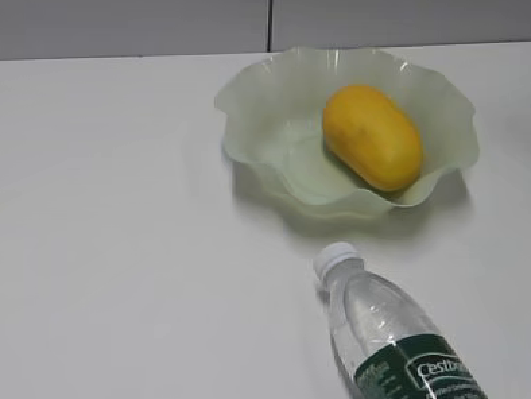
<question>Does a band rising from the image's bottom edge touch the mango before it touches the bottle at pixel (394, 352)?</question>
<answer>no</answer>
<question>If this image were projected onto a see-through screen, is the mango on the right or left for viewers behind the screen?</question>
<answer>left</answer>
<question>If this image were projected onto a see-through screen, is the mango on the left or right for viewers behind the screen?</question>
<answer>left</answer>
